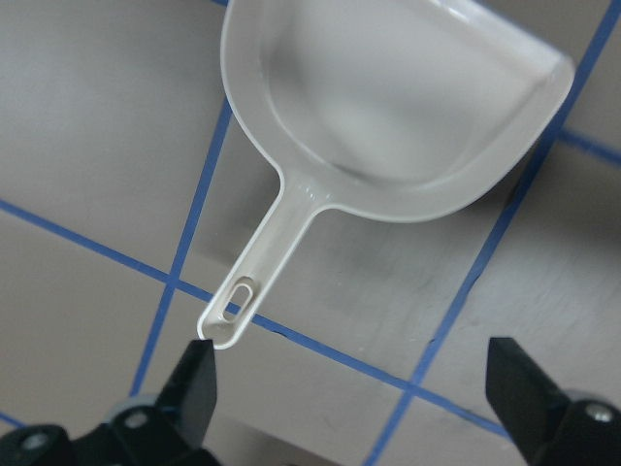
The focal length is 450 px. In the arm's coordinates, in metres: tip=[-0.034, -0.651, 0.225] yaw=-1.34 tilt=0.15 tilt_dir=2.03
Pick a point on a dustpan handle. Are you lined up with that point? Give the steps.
Dustpan handle: at (255, 271)
Where the gripper would land: (376, 216)
Error right in the image ≈ -0.089 m
Error up in the image ≈ -0.034 m
Image right, in the arm's axes = (cos(yaw), sin(yaw)) = (cos(-1.34), sin(-1.34)) = (0.229, -0.973)
Image up, in the arm's axes = (-sin(yaw), cos(yaw)) = (0.973, 0.229)
Move = error right × image right + error up × image up = -0.089 × (0.229, -0.973) + (-0.034) × (0.973, 0.229) = (-0.053, 0.079) m
Target = tip + move = (-0.034, -0.651) + (-0.053, 0.079) = (-0.087, -0.572) m
Distance to move = √((-0.053)² + 0.079²) = 0.095 m
Lined up (within 0.02 m)? 0.095 ≥ 0.02, so no
